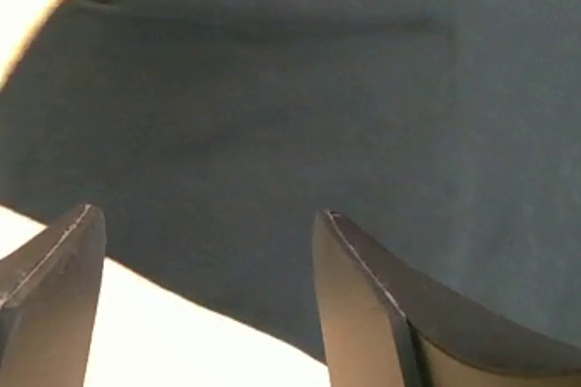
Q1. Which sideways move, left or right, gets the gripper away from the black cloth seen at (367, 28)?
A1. left

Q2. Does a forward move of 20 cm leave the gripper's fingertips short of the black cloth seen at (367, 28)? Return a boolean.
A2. False

